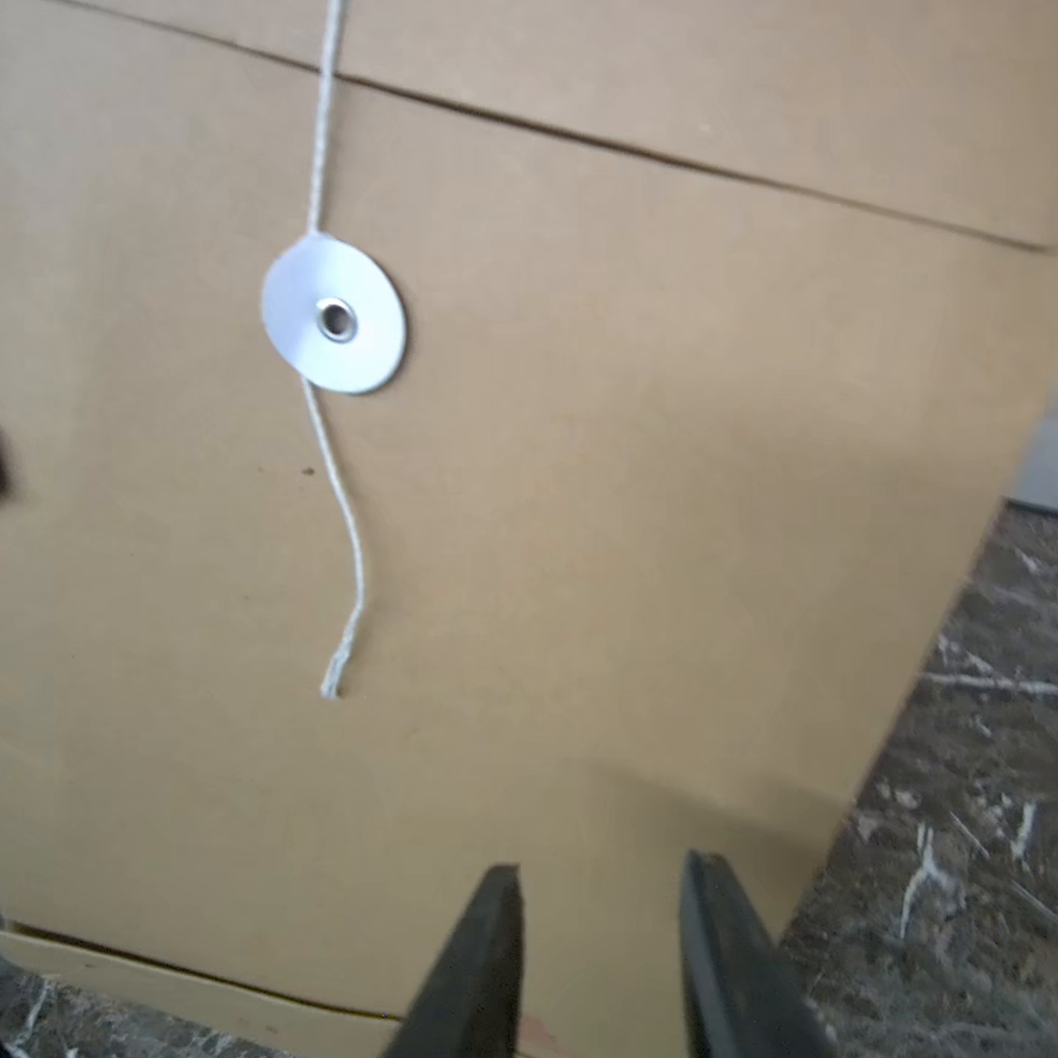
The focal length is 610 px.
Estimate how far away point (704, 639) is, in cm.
11.9
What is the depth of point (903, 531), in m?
0.10
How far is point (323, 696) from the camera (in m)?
0.14
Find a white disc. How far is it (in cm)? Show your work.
Position in the image: (330, 301)
Edge pixels: (289, 362), (381, 270)
Apparent span = √((381 - 289)² + (362 - 270)²) = 130 px
True span ≈ 2.4 cm
Distance = focal length · true span / apparent span = 610 · 2.4 / 130 = 11.3 cm
